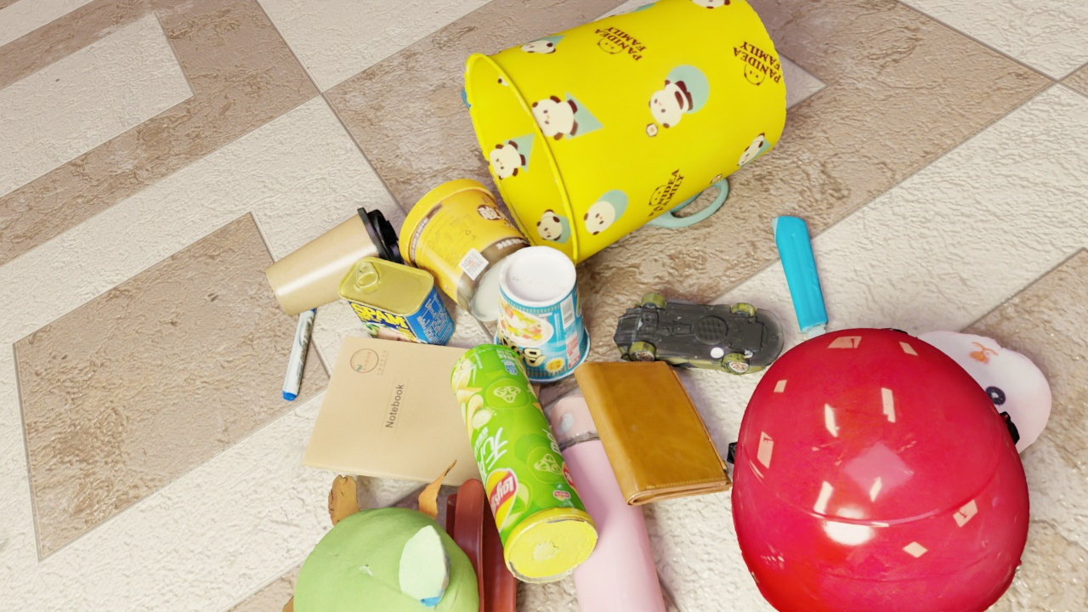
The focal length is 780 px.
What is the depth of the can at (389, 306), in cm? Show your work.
Opposite edges: (338, 293), (448, 310)
Real size parallel to the image plane ~ 11.6 cm
Size in the image = sqrt((448 - 338)**2 + (310 - 293)**2) = 111 px
Depth = focal length * real size / size in the image = 780 * 11.6 / 111 = 81.5 cm
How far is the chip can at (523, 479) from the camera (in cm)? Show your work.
Opposite edges: (472, 347), (564, 577)
Real size parallel to the image plane ~ 20.7 cm
Size in the image = sqrt((564 - 472)**2 + (577 - 347)**2) = 248 px
Depth = focal length * real size / size in the image = 780 * 20.7 / 248 = 65.1 cm
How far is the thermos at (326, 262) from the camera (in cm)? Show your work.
Opposite edges: (275, 296), (393, 228)
Real size parallel to the image plane ~ 15.2 cm
Size in the image = sqrt((393 - 275)**2 + (296 - 228)**2) = 136 px
Depth = focal length * real size / size in the image = 780 * 15.2 / 136 = 87.2 cm
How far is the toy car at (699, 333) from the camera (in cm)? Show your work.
Opposite edges: (617, 323), (784, 344)
Real size parallel to the image plane ~ 15.8 cm
Size in the image = sqrt((784 - 617)**2 + (344 - 323)**2) = 168 px
Depth = focal length * real size / size in the image = 780 * 15.8 / 168 = 73.4 cm
